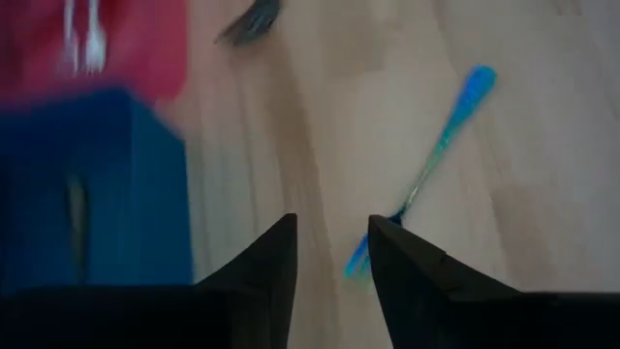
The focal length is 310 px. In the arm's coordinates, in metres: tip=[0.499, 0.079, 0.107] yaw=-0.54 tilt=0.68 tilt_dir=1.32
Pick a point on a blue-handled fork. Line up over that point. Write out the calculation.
Blue-handled fork: at (425, 170)
Where the gripper would land: (364, 252)
Offset right in the image ≈ 0.044 m
Offset up in the image ≈ 0.053 m
Image right, in the arm's axes = (cos(yaw), sin(yaw)) = (cos(-0.54), sin(-0.54)) = (0.858, -0.514)
Image up, in the arm's axes = (-sin(yaw), cos(yaw)) = (0.514, 0.858)
Move = offset right × image right + offset up × image up = 0.044 × (0.858, -0.514) + 0.053 × (0.514, 0.858) = (0.065, 0.023) m
Goal = tip + move = (0.499, 0.079) + (0.065, 0.023) = (0.564, 0.102) m
Length of the move = √(0.065² + 0.023²) = 0.069 m
Lined up already (within 0.02 m)? 0.069 ≥ 0.02, so no
